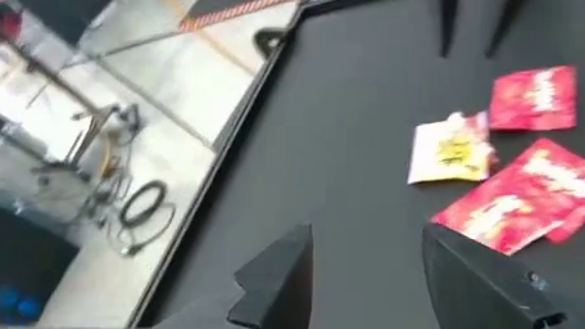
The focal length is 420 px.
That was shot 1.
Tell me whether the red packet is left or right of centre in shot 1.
right

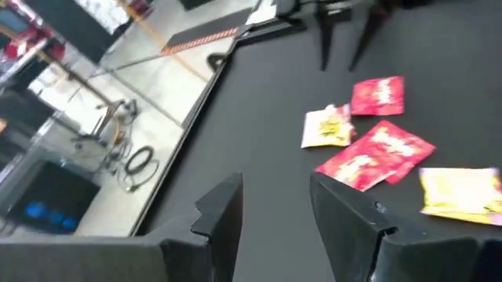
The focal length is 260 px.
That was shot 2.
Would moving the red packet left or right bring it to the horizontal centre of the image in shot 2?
left

